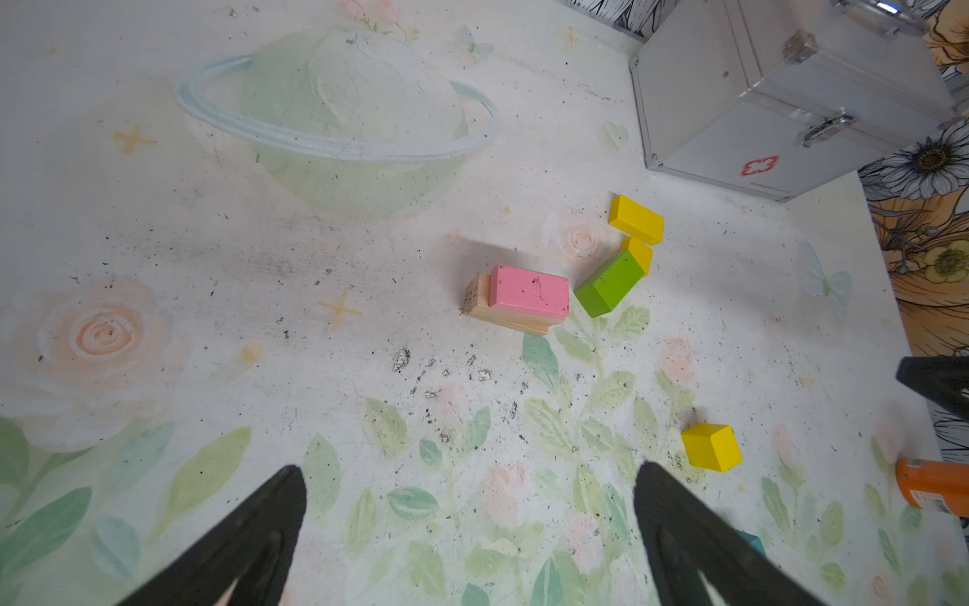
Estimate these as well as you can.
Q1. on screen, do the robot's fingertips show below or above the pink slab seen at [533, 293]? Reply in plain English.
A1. The robot's fingertips appear below the pink slab seen at [533, 293] in the picture.

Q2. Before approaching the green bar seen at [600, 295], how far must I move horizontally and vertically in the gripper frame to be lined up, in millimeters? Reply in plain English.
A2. To line the gripper up with the green bar seen at [600, 295] in its own frame, it should move 120 mm to the right and 53 mm down.

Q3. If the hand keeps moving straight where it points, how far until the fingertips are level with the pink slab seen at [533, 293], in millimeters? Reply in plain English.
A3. The approach-axis offset between the TCP and the pink slab seen at [533, 293] is 163 mm.

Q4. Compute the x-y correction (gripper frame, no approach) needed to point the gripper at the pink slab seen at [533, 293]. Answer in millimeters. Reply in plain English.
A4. To line the gripper up with the pink slab seen at [533, 293] in its own frame, it should move 48 mm to the right and 26 mm down.

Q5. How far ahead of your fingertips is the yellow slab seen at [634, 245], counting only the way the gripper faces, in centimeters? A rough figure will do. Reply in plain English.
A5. The remaining forward travel before the fingers are even with the yellow slab seen at [634, 245] is 28 cm.

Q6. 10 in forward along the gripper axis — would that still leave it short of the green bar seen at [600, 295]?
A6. no

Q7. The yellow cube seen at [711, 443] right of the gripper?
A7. yes

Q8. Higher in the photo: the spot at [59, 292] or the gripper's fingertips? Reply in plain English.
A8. In the photo, the spot at [59, 292] appears higher than the gripper's fingertips.

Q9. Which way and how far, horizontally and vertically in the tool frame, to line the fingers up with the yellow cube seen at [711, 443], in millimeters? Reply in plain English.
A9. The in-plane displacement from the gripper axis to the yellow cube seen at [711, 443] amounts to 217 mm to the right and 161 mm down.

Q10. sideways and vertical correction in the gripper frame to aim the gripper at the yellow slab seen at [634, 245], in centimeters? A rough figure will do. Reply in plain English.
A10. To line the gripper up with the yellow slab seen at [634, 245] in its own frame, it should move 17 cm to the right and 3 cm down.

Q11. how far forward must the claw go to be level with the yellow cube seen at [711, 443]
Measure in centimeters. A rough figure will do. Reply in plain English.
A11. Along the tool axis, the yellow cube seen at [711, 443] sits beyond the tool tip by 15 cm.

